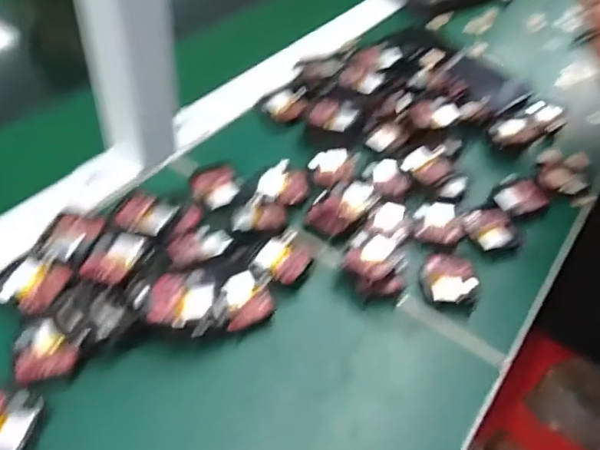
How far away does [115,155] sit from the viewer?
0.433 meters

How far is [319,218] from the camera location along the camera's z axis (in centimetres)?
41.7

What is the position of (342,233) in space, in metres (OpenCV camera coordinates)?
(0.032, 0.006, 0.408)

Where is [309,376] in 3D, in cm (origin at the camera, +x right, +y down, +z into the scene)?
(0.6, 9.7, 35.1)

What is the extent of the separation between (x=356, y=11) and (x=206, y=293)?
1.592 feet

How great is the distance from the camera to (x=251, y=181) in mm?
440

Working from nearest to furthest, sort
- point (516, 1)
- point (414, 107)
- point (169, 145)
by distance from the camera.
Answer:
point (169, 145) → point (414, 107) → point (516, 1)

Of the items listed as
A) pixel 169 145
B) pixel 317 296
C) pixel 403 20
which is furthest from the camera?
pixel 403 20

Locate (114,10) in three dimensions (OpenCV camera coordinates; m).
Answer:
(-0.118, -0.137, 0.350)

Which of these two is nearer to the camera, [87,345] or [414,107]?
[87,345]

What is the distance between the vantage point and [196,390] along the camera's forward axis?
33.5 cm

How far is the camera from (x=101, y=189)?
41.9 centimetres

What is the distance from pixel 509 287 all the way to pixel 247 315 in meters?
0.194

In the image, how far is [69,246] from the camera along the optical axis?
0.374 m

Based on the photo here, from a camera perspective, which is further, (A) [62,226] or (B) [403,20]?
(B) [403,20]

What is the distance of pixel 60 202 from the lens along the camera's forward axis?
1.326ft

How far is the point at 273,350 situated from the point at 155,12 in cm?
23.7

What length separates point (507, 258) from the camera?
1.379ft

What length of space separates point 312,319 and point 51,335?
0.530 feet

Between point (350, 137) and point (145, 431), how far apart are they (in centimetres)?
29.4

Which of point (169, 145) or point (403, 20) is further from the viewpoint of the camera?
point (403, 20)

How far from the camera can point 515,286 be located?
40.7cm
